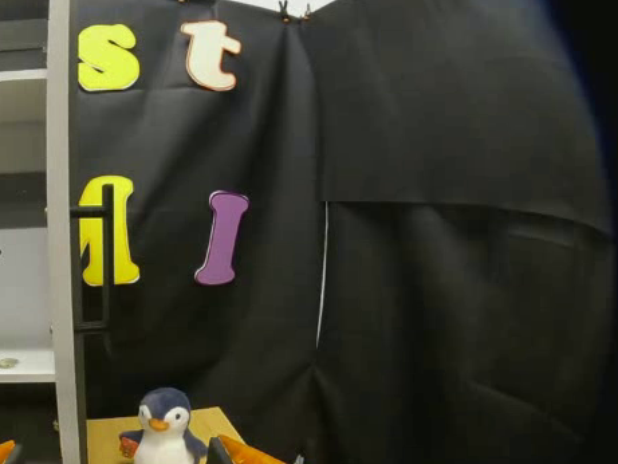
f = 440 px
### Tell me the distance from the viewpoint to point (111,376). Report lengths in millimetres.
974 mm

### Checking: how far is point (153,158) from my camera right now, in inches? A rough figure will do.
39 in

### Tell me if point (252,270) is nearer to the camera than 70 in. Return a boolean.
True

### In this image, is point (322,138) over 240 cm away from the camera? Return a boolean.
False

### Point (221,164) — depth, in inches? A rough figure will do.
44 in

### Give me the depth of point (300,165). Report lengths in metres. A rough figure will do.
1.28 m

